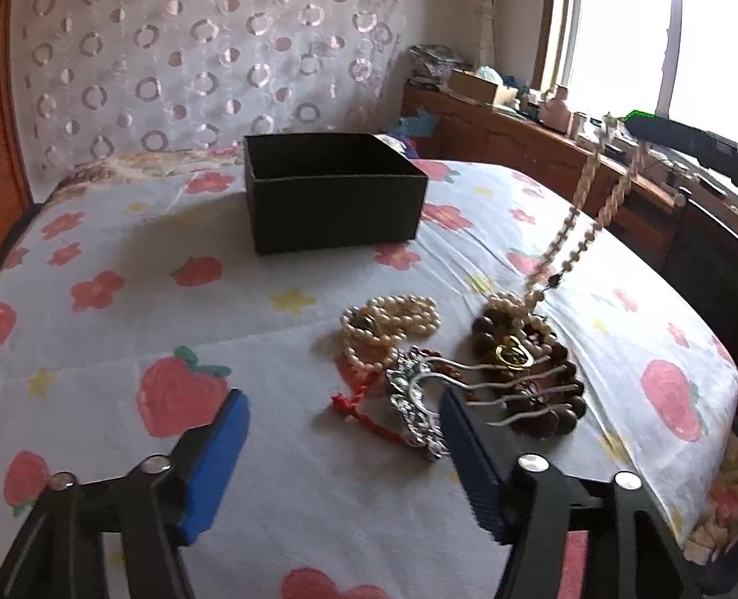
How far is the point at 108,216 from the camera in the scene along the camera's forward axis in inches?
10.55

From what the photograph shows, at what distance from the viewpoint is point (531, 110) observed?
5.197ft

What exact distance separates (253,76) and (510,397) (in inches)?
82.42

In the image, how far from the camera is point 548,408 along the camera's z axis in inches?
6.15

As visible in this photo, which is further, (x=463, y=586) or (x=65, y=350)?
(x=65, y=350)

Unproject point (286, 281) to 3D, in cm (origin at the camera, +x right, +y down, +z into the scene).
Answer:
(-5.3, -1.2, 22.3)

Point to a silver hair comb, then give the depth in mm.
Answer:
[415, 408], 151 mm

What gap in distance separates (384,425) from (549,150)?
1.55 meters

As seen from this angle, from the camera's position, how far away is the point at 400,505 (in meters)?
0.12

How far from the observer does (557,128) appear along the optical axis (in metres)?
1.43

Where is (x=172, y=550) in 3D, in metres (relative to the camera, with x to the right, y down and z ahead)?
(-0.036, 0.047, 0.045)

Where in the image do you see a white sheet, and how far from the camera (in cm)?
(117, 316), 17.6 cm

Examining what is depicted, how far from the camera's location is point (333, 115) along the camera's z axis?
77.48 inches

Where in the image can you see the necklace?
(615, 202)

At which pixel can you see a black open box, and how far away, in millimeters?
(334, 190), 226 millimeters

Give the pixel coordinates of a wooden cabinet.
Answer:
[546, 156]

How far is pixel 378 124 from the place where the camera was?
2.12 metres

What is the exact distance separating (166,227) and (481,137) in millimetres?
1746

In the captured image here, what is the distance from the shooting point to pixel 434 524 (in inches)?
4.67

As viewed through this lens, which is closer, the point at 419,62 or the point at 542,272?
the point at 542,272

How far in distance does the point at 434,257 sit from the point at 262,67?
1968 mm

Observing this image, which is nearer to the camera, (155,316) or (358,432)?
(358,432)
